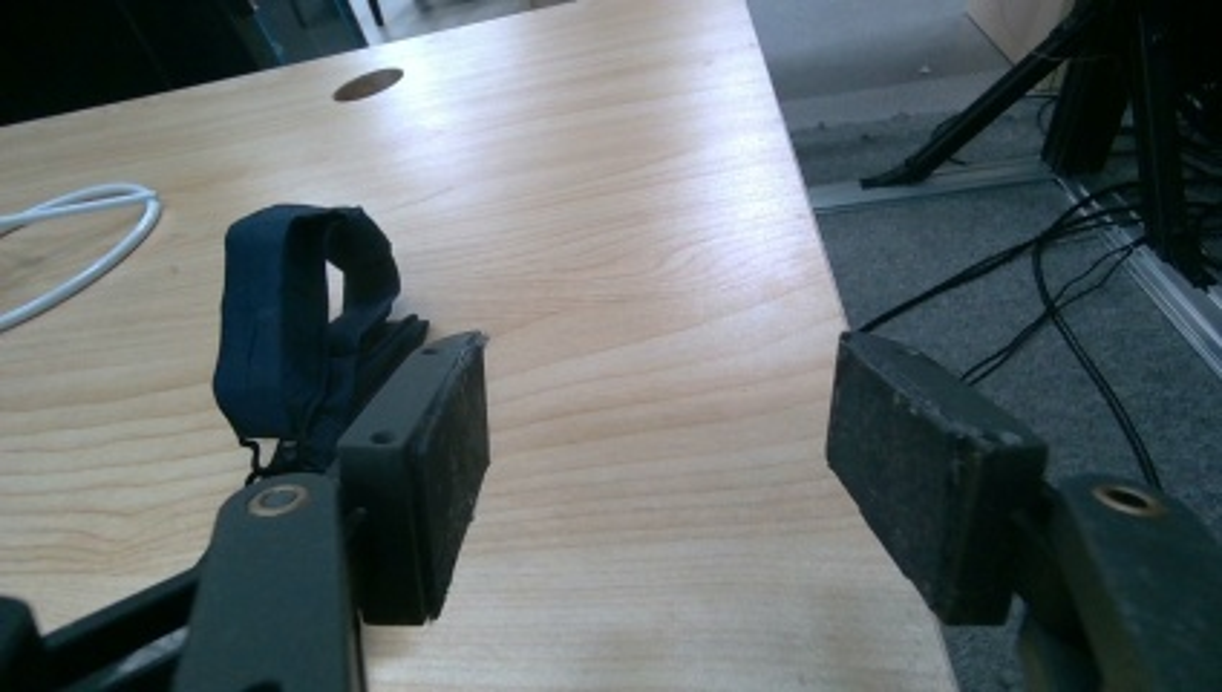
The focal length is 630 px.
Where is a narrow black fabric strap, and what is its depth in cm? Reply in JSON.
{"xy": [286, 361], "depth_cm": 15.6}
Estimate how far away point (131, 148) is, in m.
0.426
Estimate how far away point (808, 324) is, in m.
0.181
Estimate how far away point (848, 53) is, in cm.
171.7
